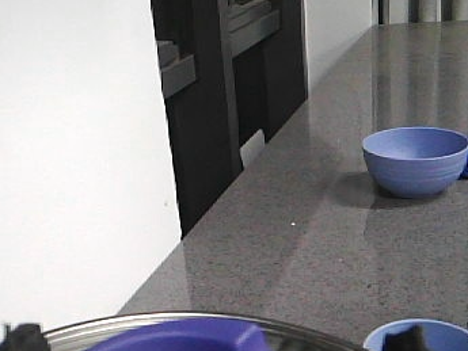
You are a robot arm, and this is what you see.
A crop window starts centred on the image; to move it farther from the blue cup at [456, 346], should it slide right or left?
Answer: Left
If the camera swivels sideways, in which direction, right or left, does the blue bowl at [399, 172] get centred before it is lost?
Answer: Right
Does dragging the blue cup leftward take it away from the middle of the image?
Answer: No
